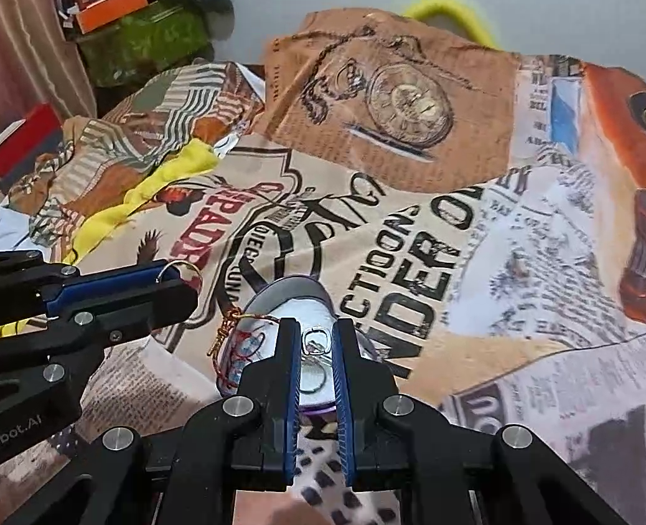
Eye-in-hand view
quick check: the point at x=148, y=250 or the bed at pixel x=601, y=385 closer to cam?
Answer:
The bed at pixel x=601, y=385.
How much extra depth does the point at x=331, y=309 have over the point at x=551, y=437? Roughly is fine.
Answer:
9 cm.
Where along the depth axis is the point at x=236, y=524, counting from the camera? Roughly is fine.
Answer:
16 cm.
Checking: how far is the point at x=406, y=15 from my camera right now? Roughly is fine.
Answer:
111 cm.
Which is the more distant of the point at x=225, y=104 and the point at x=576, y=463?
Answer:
The point at x=225, y=104.
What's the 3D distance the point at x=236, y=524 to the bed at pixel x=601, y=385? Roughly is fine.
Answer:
23 cm.
